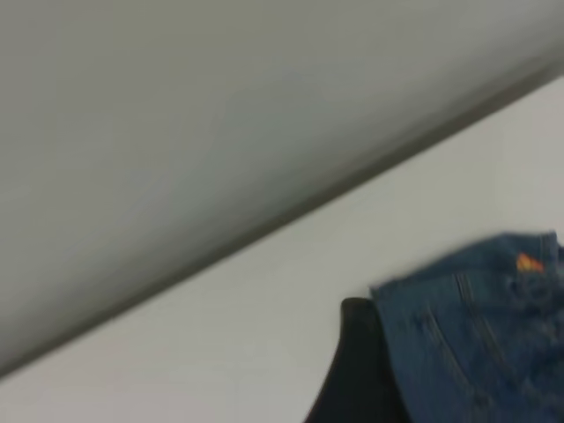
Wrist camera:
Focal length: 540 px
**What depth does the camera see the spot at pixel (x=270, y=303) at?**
61.5cm

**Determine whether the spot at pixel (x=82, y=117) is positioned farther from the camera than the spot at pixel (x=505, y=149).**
no

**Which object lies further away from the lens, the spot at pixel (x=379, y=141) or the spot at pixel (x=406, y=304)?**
the spot at pixel (x=379, y=141)

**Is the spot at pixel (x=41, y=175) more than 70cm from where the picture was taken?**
no

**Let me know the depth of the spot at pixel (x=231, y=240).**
76.5cm

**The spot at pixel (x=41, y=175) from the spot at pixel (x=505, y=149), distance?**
51.8cm

